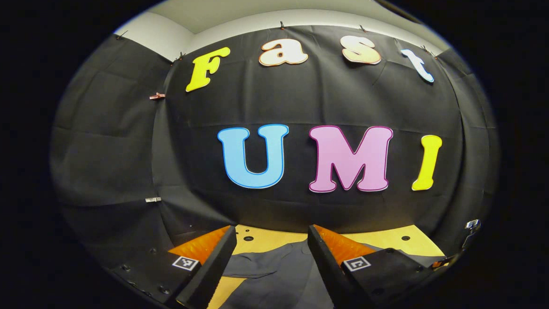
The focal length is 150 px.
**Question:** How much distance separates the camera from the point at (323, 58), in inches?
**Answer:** ~21.1 inches

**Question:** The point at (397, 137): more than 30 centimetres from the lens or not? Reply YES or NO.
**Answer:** YES

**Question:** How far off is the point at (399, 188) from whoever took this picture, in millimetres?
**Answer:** ~505 millimetres

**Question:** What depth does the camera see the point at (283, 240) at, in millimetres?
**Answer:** ~667 millimetres

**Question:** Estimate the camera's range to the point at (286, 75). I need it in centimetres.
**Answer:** ~59.4 centimetres

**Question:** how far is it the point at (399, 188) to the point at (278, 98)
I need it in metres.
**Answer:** ~0.735 metres

